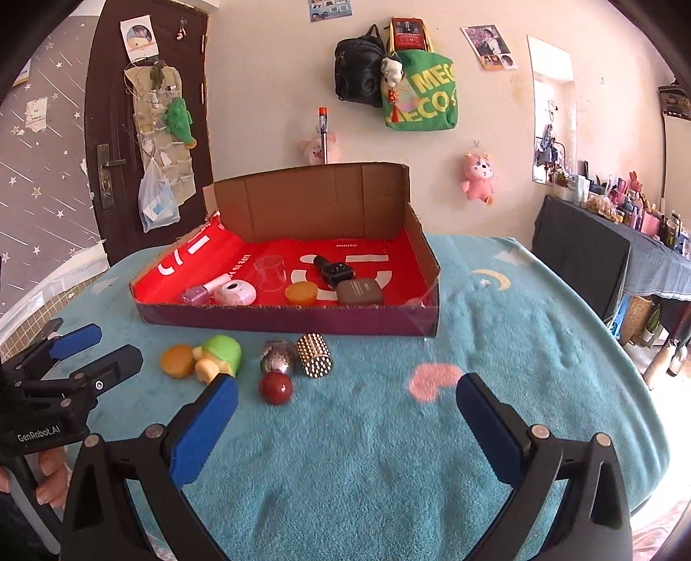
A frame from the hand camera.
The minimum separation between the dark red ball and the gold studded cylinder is 0.017 meters.
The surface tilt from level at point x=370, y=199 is 90 deg.
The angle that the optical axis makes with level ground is 28 deg.
